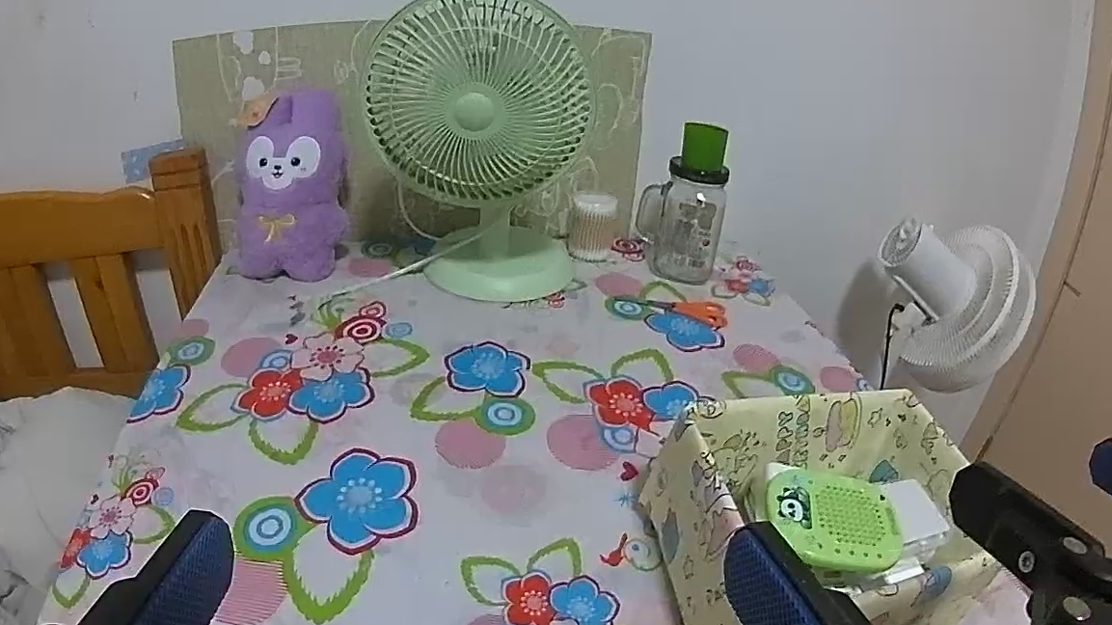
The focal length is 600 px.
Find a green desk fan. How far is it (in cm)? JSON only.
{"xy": [476, 97], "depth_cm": 47.7}
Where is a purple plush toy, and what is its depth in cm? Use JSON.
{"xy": [294, 219], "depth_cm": 63.7}
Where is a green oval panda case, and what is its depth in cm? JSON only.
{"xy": [841, 524], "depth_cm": 28.0}
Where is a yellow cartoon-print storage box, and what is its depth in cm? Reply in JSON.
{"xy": [883, 437], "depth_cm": 36.2}
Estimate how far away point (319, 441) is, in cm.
44.9
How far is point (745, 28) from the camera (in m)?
0.656
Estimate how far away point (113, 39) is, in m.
0.576
